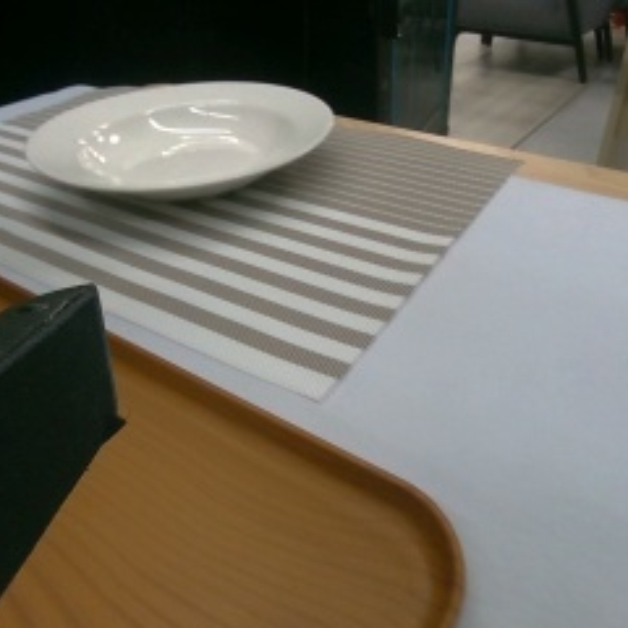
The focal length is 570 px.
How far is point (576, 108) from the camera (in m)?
2.663
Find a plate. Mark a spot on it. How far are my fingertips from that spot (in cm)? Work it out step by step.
Where the fingertips would meet: pixel (397, 346), depth ≈ 11.2 cm
Plate: pixel (174, 142), depth ≈ 45.5 cm
Ahead = object depth - fingertip depth = 45.5 - 11.2 = 34.3 cm
Right of the fingertips ≈ -15.2 cm
Down from the fingertips ≈ -14.4 cm
Straight-line distance = sqrt(ahead^2 + right^2 + down^2) = sqrt(34.3^2 + (-15.2)^2 + (-14.4)^2) = 40.2 cm
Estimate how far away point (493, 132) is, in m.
2.430
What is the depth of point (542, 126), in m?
2.478
